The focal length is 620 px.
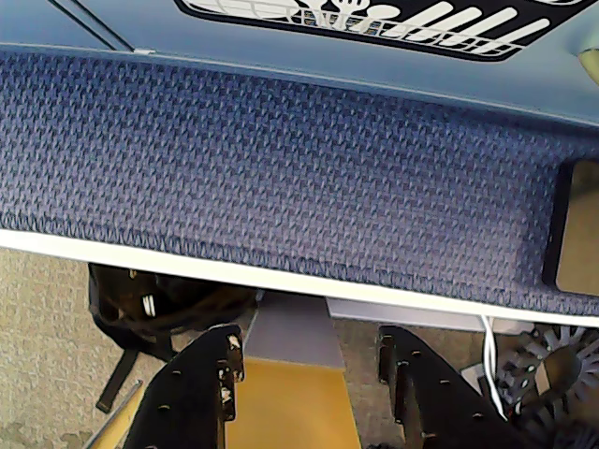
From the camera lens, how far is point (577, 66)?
0.659 feet

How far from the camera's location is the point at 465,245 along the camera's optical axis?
0.265 meters

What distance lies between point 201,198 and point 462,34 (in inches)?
5.16

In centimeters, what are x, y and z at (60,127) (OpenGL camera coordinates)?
(-11.3, 4.1, -26.0)

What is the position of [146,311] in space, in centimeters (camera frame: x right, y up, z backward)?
(-10.6, -5.4, -36.7)

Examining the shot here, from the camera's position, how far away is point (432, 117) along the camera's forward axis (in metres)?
0.259

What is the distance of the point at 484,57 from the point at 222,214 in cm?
12.6

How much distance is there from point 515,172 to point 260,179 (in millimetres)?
109

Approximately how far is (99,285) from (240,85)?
17.3cm

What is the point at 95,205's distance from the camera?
26.4 centimetres

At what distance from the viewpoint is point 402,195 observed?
0.864ft

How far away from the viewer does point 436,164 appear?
0.261m

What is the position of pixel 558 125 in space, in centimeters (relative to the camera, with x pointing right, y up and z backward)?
(10.2, 4.1, -25.8)

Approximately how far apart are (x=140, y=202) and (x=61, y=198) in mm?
36

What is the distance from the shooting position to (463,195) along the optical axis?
10.35 inches

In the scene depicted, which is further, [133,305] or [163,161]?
[133,305]

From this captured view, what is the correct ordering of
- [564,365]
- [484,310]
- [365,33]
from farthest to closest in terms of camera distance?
1. [564,365]
2. [484,310]
3. [365,33]

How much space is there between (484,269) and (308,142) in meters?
0.094

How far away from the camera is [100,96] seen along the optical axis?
0.258 m

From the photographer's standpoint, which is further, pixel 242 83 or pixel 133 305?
pixel 133 305

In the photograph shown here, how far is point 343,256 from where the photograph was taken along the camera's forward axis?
266 millimetres

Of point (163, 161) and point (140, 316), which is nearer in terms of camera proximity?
point (163, 161)

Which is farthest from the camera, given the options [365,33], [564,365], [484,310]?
[564,365]
